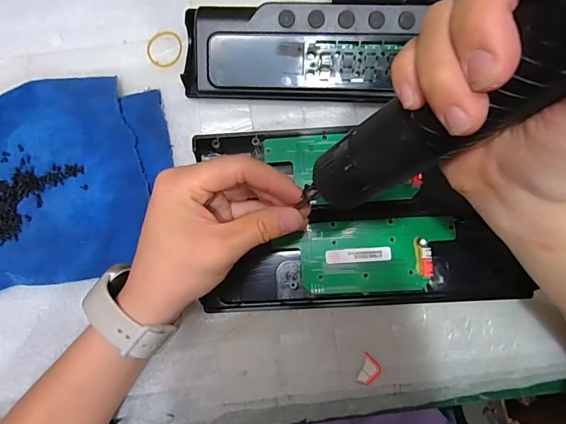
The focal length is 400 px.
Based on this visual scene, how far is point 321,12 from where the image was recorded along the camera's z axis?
0.968 feet

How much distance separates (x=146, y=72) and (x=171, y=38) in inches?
1.41

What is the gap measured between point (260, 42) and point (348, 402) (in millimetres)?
281

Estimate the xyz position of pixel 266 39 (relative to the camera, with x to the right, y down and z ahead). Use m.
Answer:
(-0.012, -0.129, 0.300)

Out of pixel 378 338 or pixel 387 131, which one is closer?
pixel 387 131

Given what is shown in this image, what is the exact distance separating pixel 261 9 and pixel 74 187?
201 mm

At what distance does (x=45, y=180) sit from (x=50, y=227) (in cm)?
3.8

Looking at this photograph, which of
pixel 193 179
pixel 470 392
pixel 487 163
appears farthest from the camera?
pixel 470 392

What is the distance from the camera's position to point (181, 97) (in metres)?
0.333

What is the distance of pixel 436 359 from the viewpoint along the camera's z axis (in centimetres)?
30.7

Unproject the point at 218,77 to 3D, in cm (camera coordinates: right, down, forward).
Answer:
(-4.9, -10.2, 30.5)

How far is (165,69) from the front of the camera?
1.107ft

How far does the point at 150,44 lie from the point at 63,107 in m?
0.087

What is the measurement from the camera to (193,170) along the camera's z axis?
0.747ft

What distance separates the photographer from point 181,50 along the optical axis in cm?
33.6

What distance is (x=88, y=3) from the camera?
0.337 m

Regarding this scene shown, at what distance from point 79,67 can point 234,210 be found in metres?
0.191

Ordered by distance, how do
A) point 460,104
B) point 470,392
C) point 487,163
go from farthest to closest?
point 470,392
point 487,163
point 460,104

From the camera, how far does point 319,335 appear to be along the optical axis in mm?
312

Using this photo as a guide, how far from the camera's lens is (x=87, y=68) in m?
0.337

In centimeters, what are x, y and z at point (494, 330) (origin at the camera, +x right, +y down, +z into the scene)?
(16.1, 9.1, 30.8)

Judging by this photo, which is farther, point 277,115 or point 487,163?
point 277,115

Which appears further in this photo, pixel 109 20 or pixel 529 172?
pixel 109 20
